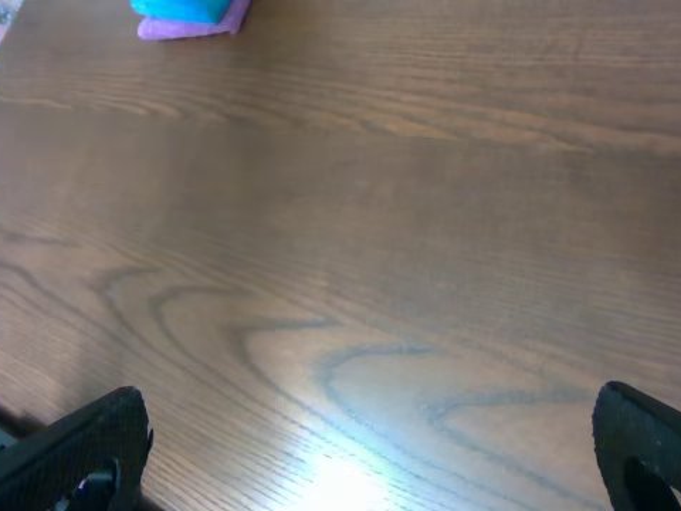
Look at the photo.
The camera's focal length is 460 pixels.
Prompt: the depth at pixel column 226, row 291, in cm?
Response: 44.9 cm.

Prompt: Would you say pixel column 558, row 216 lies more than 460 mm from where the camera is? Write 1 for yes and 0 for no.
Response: 0

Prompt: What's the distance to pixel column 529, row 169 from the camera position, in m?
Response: 0.359 m.

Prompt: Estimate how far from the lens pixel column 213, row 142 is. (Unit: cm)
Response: 51.9 cm.

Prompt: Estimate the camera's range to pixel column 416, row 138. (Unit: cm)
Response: 41.1 cm.

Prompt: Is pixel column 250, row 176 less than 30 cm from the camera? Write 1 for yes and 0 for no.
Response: 0

